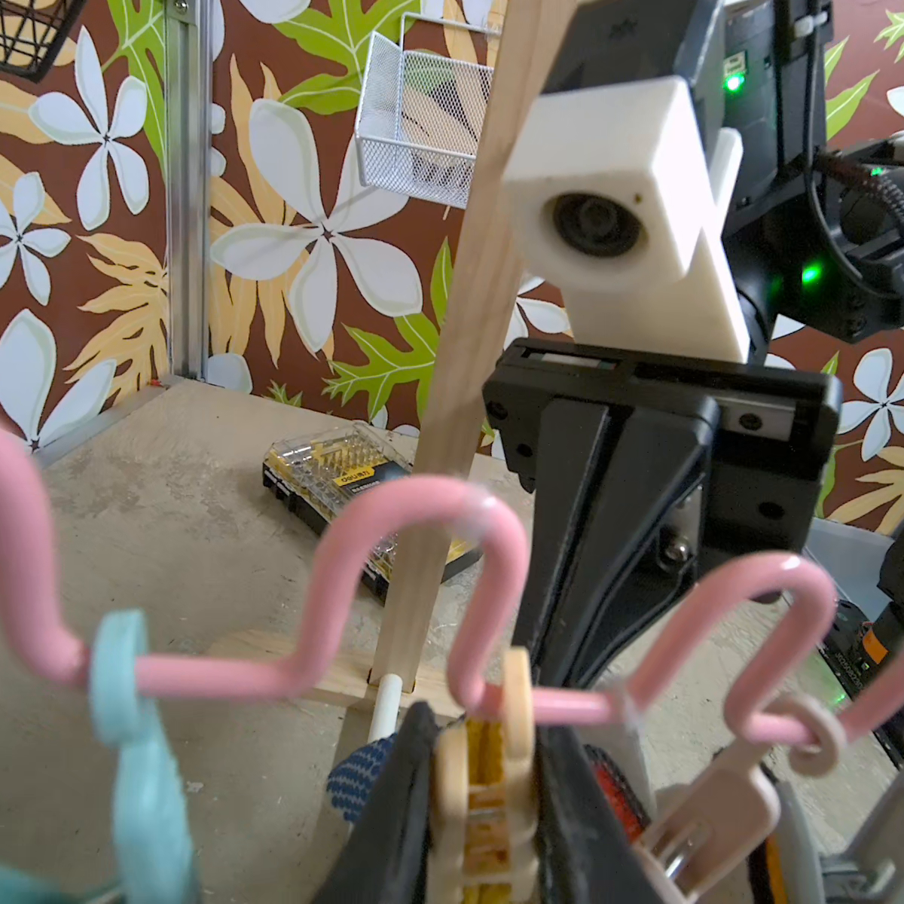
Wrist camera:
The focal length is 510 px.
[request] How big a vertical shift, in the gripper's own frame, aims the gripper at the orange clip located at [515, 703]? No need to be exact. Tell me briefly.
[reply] Looks like 23mm up.
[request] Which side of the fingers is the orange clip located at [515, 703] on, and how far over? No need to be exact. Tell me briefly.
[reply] 4mm right, approximately.
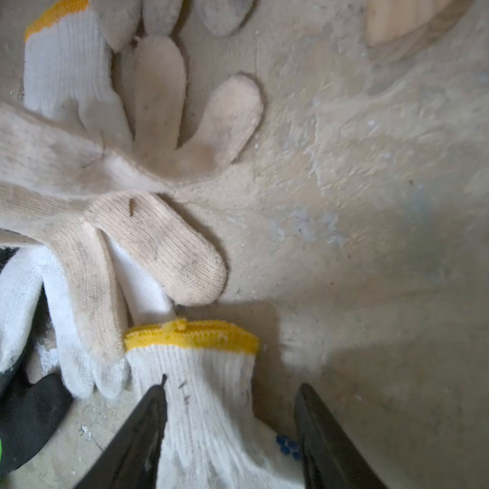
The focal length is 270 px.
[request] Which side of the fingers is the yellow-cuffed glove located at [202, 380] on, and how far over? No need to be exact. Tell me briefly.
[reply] 10mm left, approximately.
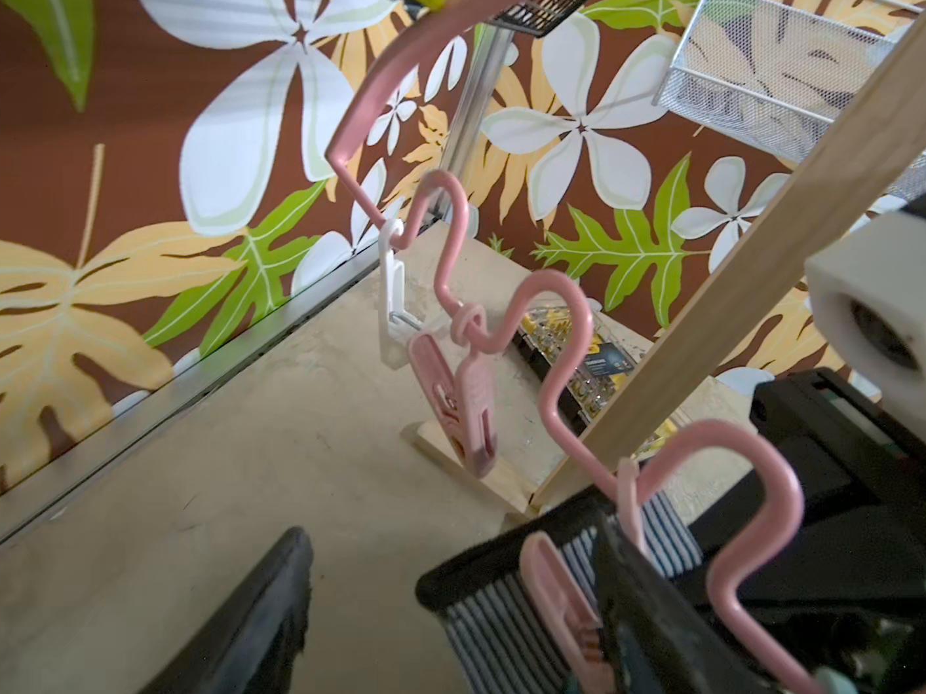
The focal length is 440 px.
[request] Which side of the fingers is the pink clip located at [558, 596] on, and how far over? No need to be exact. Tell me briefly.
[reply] 25mm right, approximately.
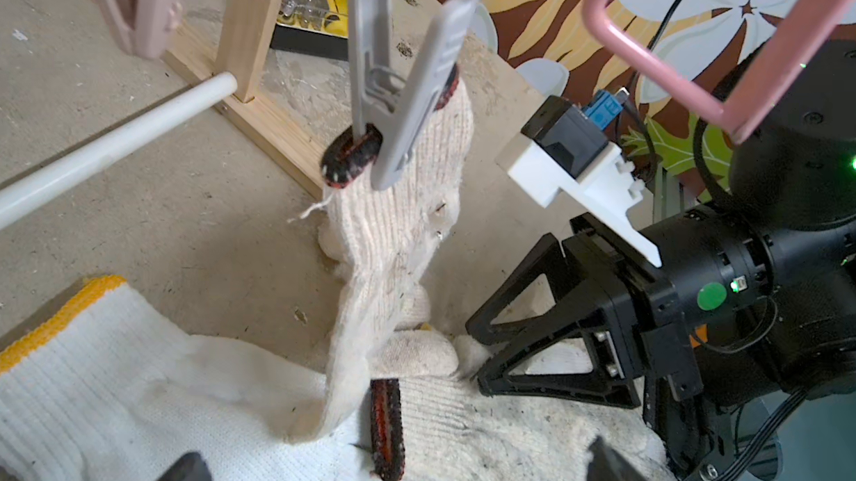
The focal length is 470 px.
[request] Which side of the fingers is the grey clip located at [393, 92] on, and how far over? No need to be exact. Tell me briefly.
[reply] 3mm left, approximately.
